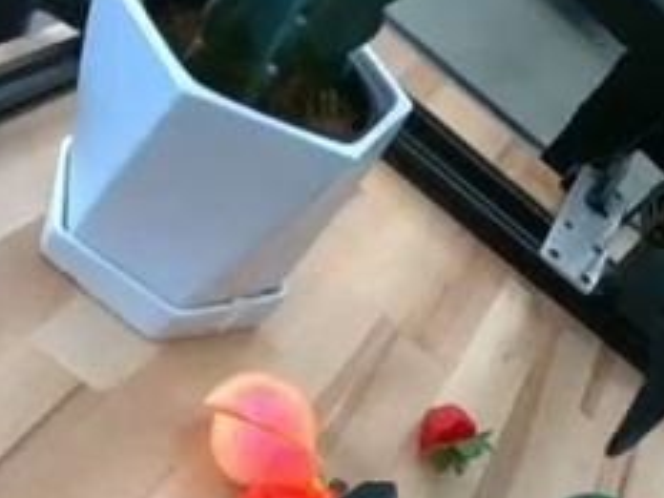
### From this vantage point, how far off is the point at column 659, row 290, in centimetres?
45.3 cm.

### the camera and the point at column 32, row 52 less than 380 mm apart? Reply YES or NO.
NO.

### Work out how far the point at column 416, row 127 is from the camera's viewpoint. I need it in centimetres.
73.1 cm.

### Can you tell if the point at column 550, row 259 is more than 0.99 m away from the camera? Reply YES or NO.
NO.

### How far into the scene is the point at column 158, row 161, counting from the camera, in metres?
0.407 m.

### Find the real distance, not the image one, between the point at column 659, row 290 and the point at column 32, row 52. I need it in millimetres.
358 mm.

